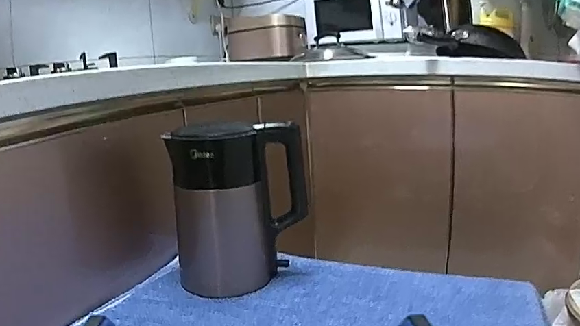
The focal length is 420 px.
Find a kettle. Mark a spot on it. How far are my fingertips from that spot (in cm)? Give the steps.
Where the fingertips would meet: at (256, 314), depth ≈ 13.1 cm
Kettle: at (227, 227), depth ≈ 58.9 cm
Ahead = object depth − fingertip depth = 58.9 − 13.1 = 45.8 cm
Right of the fingertips ≈ -4.2 cm
Down from the fingertips ≈ -0.2 cm
Straight-line distance = √(ahead² + right² + down²) = √(45.8² + (-4.2)² + (-0.2)²) = 46.0 cm
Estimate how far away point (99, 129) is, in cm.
58.3
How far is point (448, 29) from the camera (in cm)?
135.4
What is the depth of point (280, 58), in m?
1.53
